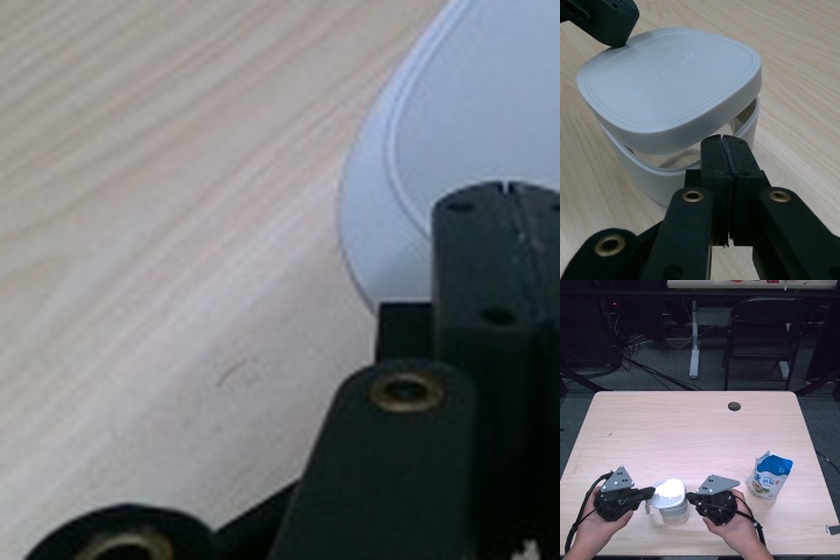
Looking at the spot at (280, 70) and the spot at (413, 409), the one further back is the spot at (280, 70).
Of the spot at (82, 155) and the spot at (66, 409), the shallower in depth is the spot at (66, 409).
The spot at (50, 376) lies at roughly 24.0 centimetres from the camera.
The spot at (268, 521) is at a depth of 7.5 centimetres.
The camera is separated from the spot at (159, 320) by 24.6 centimetres.
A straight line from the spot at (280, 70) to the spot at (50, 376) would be 11.9 centimetres long.
